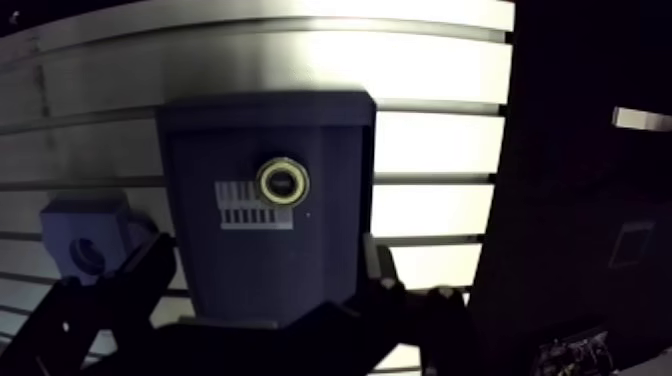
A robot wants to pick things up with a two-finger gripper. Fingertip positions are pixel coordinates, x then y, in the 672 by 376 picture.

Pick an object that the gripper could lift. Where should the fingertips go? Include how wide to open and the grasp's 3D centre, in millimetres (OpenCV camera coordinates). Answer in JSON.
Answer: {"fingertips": [[241, 173], [322, 191]], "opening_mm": 53, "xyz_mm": [-31, -10, 243]}

